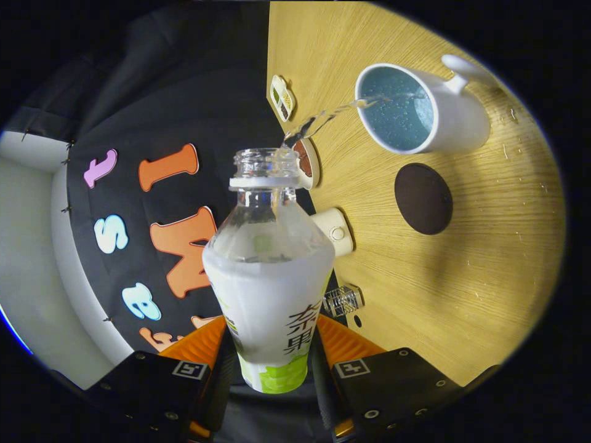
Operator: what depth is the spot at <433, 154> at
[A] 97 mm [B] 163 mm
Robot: B
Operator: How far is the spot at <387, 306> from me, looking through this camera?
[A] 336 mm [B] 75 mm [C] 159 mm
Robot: A
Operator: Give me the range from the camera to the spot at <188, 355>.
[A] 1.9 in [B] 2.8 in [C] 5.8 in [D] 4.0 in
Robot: B
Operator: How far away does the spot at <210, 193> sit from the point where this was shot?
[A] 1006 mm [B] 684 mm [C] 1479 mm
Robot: B
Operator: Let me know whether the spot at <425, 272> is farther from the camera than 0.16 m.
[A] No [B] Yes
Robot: B
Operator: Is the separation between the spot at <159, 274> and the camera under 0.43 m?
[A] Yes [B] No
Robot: B
